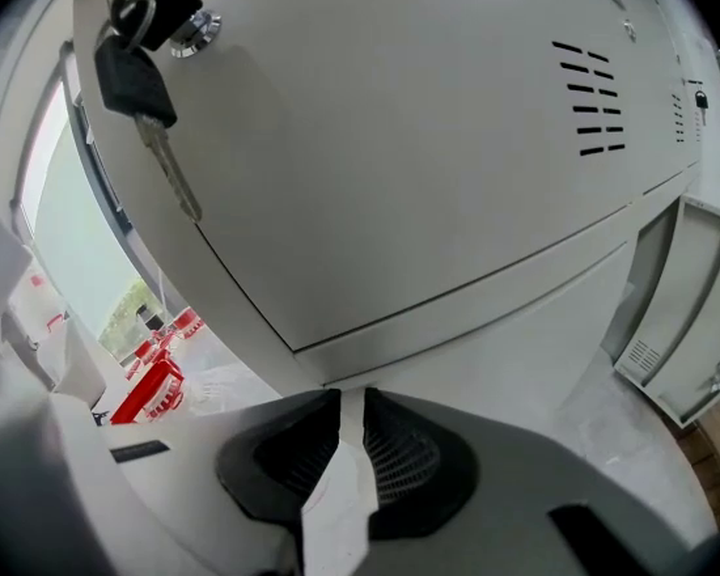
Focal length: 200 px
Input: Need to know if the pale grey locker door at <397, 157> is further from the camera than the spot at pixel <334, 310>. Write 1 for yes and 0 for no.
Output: 0
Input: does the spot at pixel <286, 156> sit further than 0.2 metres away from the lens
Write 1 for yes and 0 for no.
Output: 0
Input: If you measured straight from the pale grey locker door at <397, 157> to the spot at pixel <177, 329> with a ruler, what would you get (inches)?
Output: 23 inches
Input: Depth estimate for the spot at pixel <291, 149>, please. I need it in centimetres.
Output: 6 centimetres
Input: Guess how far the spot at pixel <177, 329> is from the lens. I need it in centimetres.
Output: 38 centimetres
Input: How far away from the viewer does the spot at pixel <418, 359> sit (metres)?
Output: 0.11 metres
